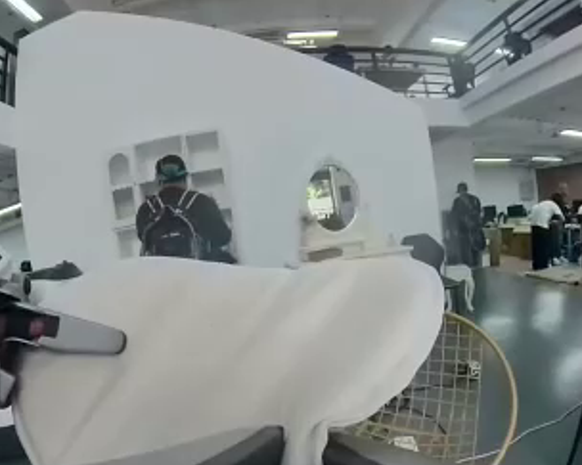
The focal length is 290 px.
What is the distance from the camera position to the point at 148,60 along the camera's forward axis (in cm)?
228.3

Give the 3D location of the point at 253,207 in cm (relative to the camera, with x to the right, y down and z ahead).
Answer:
(-29.9, -20.3, 234.4)

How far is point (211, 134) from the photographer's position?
7.419 feet

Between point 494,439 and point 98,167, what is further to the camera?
point 98,167

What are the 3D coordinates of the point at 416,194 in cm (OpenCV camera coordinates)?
(113.7, -37.4, 255.9)

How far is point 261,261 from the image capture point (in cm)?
233.4

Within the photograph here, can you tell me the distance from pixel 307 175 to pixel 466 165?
4.381 m

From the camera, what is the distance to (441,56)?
4247mm

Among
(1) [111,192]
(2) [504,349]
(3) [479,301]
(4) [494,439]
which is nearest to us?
(4) [494,439]

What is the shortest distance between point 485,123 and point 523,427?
4.596 metres

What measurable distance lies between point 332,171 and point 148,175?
1.481m

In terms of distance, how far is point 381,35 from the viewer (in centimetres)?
614.5

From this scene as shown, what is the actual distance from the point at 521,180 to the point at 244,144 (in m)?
6.664

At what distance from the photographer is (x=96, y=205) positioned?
7.158ft

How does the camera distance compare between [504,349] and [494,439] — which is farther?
[504,349]

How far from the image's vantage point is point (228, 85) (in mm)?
2361

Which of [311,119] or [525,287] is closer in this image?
[311,119]

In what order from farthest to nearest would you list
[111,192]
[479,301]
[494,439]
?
[479,301], [111,192], [494,439]

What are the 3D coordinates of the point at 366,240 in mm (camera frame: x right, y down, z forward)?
(635, 55, 2402)

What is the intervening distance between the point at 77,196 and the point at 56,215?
275mm

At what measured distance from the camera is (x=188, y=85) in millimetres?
2314

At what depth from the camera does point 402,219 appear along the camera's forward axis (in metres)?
2.534

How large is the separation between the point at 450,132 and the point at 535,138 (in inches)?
81.71
